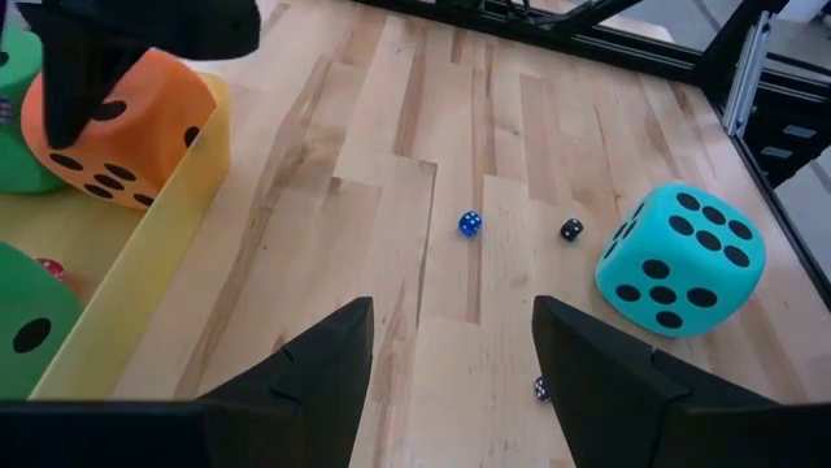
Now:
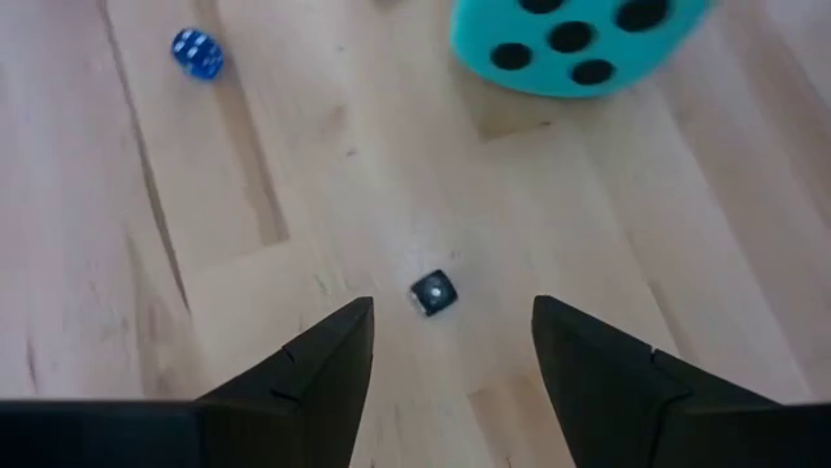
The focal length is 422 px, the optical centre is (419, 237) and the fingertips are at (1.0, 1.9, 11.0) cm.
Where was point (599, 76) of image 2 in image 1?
[672, 323]
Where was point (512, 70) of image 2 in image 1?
[624, 301]
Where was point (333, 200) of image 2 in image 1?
[508, 318]
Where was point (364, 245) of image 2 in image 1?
[516, 347]
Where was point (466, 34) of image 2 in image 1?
[607, 273]
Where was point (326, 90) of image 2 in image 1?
[521, 267]
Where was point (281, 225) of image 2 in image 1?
[477, 316]
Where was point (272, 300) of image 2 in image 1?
[460, 349]
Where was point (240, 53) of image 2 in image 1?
[486, 233]
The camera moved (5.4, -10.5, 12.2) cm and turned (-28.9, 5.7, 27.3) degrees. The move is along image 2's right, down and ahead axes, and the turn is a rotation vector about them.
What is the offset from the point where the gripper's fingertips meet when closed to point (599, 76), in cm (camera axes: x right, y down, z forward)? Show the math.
Match in image 1: (672, 323)
Lens distortion: small
With the camera's turn undone = (672, 323) rotated by (28.9, -5.7, -27.3) degrees = (599, -10)
Disparity in y = -10 − 76 = -86 px
Pixels from centre = -10 − 237 = -247 px
Depth = (focal length × move down − pixels from centre × move ahead) ÷ disparity = (422 × (-10.5) − (-247) × 12.2) ÷ (-86) = (-4431 − (-3013.4)) ÷ (-86) = -1417.6 ÷ (-86) = 16.5 cm
Right of the camera = (x − centre x) × depth ÷ focal length = (599 − 419) × 16.5 ÷ 422 = 7.0 cm
Down from the camera = (y − centre y) × depth ÷ focal length = (76 − 237) × 16.5 ÷ 422 = -6.3 cm
From the fingertips = (right, down, depth) − fingertips = (7.0, -6.3, 16.5) − (1.0, 1.9, 11.0) = (6.0, -8.2, 5.5) cm
Between the fingers? no
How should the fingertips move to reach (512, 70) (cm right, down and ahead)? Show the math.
Match in image 1: (624, 301)
Lens distortion: small
With the camera's turn undone = (624, 301) rotated by (28.9, -5.7, -27.3) degrees = (548, -11)
Disparity in y = -11 − 70 = -81 px
Pixels from centre = -11 − 237 = -248 px
Depth = (focal length × move down − pixels from centre × move ahead) ÷ disparity = (422 × (-10.5) − (-248) × 12.2) ÷ (-81) = (-4431 − (-3025.6)) ÷ (-81) = -1405.4 ÷ (-81) = 17.4 cm
Right of the camera = (x − centre x) × depth ÷ focal length = (512 − 419) × 17.4 ÷ 422 = 3.8 cm
Down from the camera = (y − centre y) × depth ÷ focal length = (70 − 237) × 17.4 ÷ 422 = -6.9 cm
From the fingertips = (right, down, depth) − fingertips = (3.8, -6.9, 17.4) − (1.0, 1.9, 11.0) = (2.8, -8.8, 6.4) cm
Between the fingers? no
